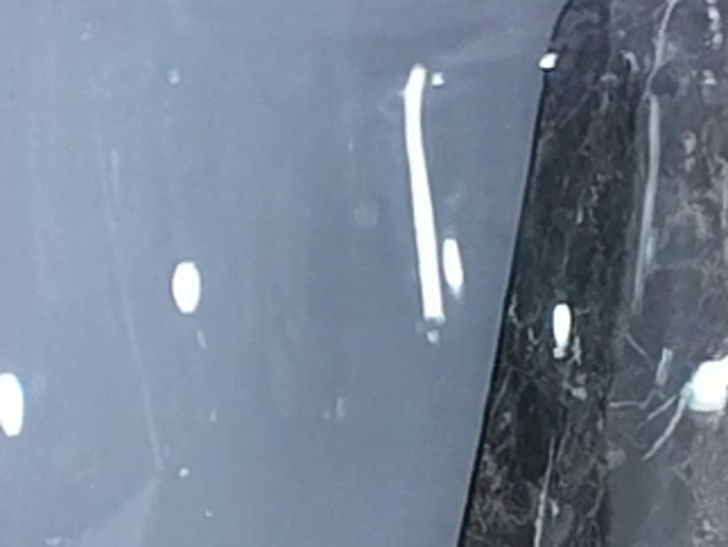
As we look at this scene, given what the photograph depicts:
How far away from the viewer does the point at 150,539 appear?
0.592m

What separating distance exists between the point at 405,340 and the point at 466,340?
4.6cm

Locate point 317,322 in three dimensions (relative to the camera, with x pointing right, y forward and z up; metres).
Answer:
(-0.035, 0.589, -0.037)

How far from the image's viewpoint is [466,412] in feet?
1.920

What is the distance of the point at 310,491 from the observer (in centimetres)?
58.7

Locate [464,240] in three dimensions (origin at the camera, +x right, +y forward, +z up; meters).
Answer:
(0.076, 0.583, 0.025)

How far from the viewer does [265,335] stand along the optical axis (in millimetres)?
591

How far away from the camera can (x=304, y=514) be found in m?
0.587

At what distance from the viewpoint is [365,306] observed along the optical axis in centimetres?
58.8

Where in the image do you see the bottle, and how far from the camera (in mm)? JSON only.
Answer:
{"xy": [347, 288], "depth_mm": 589}

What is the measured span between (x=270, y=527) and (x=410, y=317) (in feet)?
0.653

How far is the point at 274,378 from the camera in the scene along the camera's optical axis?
1.937ft

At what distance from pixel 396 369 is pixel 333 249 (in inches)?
4.04

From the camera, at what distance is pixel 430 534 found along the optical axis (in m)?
0.582
